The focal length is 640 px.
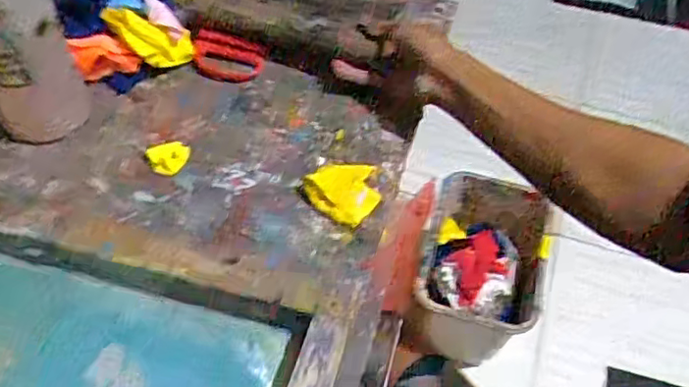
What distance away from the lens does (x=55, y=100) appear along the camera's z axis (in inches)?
23.93

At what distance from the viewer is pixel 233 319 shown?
20.56 inches

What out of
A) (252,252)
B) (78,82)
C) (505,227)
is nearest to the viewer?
(252,252)

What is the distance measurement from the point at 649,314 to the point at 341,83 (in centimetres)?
83.7

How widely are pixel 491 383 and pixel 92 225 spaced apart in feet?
2.66

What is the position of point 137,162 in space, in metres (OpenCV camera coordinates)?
(-0.197, -0.030, 0.615)

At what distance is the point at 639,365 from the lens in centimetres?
114.5

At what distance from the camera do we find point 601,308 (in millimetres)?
1175

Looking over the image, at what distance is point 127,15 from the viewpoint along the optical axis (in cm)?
63.7

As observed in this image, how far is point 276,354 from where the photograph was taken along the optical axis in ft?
1.68

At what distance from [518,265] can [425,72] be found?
53.1cm

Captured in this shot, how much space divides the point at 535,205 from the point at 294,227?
65.8 centimetres

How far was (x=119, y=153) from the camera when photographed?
24.45 inches

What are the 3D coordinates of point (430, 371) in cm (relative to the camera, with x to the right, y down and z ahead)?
(9.1, 18.8, 68.0)

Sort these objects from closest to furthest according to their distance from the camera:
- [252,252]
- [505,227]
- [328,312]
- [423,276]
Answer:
[328,312] → [252,252] → [423,276] → [505,227]

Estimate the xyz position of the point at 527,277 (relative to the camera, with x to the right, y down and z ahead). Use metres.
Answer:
(0.294, 0.135, 1.033)

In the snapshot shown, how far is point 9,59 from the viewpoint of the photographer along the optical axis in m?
0.55

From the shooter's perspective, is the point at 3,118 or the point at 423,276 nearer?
the point at 3,118

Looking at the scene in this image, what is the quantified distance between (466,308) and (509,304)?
0.07 m

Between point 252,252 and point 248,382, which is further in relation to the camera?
point 252,252

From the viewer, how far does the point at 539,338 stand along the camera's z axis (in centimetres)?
115.6

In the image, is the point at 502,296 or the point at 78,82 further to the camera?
the point at 502,296
